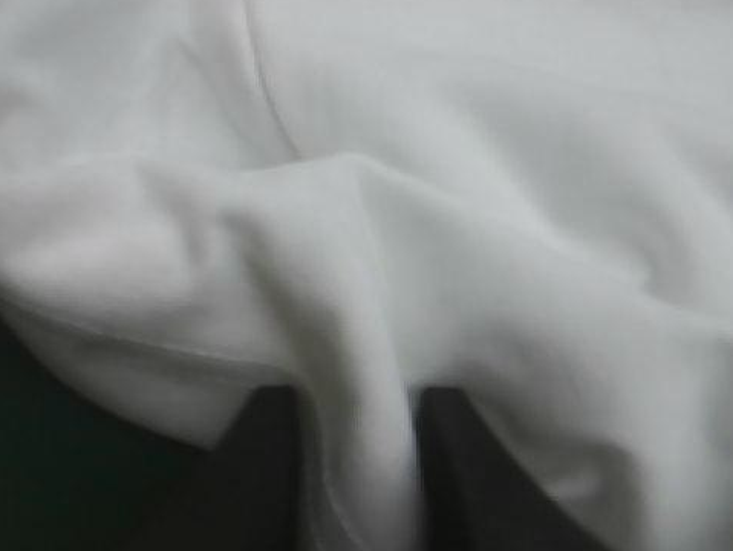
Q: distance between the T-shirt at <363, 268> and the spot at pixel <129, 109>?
~4.9 centimeters
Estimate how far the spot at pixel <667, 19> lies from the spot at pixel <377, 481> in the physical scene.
~10.7 centimeters
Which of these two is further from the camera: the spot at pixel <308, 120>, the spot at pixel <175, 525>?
The spot at pixel <308, 120>
